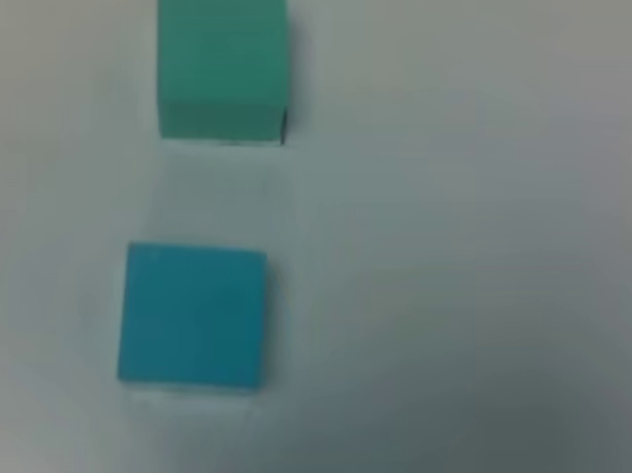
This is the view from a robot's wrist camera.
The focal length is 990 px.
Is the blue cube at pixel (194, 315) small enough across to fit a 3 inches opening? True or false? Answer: True
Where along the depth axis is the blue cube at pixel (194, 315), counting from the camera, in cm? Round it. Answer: The camera sees the blue cube at pixel (194, 315) at a depth of 28 centimeters.
